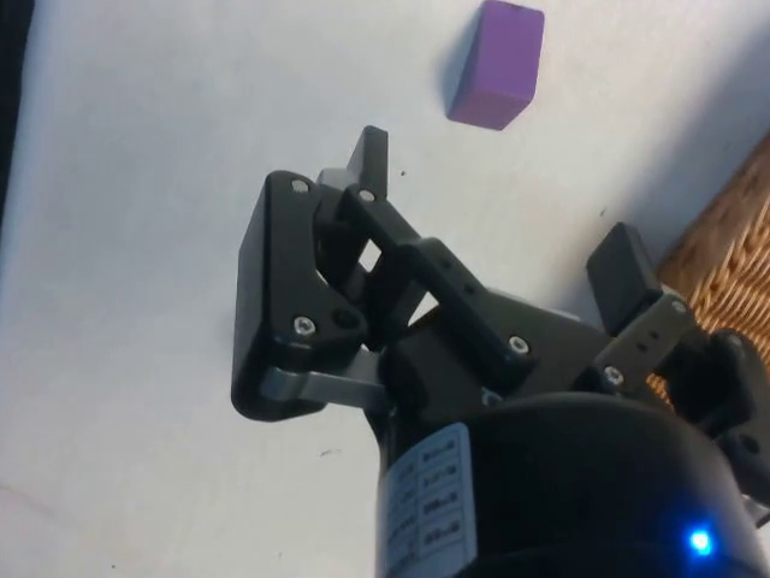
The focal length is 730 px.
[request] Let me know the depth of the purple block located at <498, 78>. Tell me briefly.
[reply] I'd estimate 33.1 centimeters.
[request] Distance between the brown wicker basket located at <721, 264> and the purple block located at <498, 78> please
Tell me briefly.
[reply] Looks like 13.6 centimeters.
